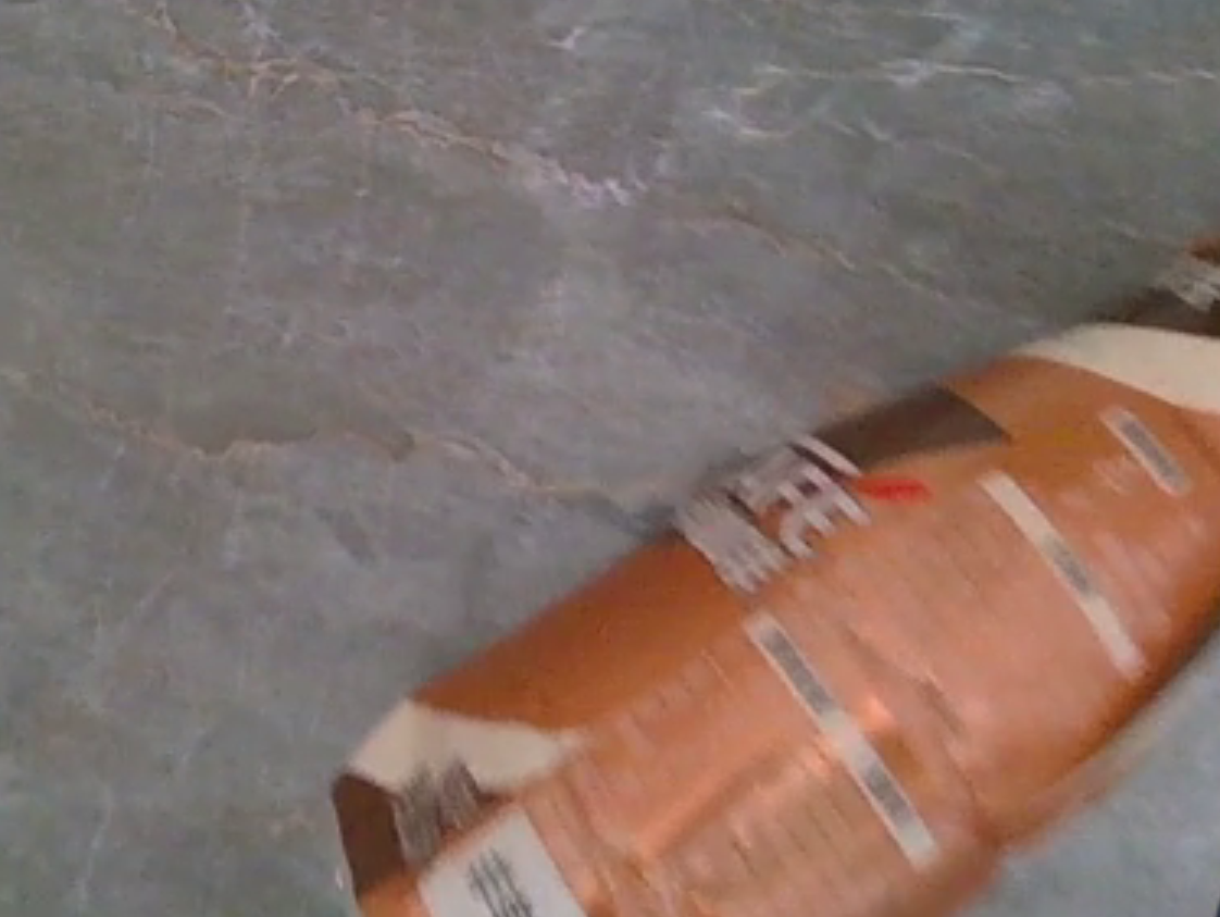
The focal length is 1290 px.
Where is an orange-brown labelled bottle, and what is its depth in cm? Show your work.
Pixel: (683, 810)
Edge pixels: (826, 431), (1104, 782)
Size in pixels = sqrt((1104 - 826)^2 + (782 - 431)^2) = 448 px
True size: about 4.9 cm
Depth = focal length * true size / size in pixels = 1290 * 4.9 / 448 = 14.1 cm
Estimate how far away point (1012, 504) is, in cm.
14.0
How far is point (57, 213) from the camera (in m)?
0.214
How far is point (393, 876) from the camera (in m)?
0.136
